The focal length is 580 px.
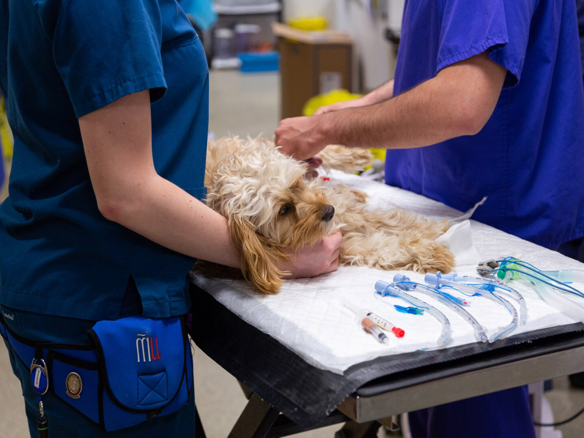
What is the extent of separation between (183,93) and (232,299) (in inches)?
16.0

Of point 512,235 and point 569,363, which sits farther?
point 512,235

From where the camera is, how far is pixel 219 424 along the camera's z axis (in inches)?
89.2

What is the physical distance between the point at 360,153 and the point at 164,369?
1145 millimetres

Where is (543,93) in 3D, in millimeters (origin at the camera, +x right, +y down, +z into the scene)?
(618, -308, 1435)

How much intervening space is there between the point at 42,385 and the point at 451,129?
0.99 metres

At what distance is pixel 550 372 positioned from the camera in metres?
0.95

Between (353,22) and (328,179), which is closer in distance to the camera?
(328,179)

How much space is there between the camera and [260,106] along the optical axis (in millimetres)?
7495

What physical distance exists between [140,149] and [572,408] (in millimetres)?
2117

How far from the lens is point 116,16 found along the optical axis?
833 mm

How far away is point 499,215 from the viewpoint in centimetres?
155

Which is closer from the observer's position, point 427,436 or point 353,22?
point 427,436

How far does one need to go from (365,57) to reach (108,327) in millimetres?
5085

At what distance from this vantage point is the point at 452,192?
5.44ft

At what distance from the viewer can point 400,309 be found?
1.04 m

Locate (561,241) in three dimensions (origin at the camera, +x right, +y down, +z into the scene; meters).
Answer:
(0.71, 0.06, 1.53)

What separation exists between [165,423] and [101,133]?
0.59m

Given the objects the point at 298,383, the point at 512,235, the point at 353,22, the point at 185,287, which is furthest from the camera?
the point at 353,22

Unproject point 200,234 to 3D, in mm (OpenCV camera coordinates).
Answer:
(-164, 27, 1040)

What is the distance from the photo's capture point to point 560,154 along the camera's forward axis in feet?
4.88

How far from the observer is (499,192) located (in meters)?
1.53

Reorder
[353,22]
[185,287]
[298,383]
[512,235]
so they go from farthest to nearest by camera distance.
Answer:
1. [353,22]
2. [512,235]
3. [185,287]
4. [298,383]
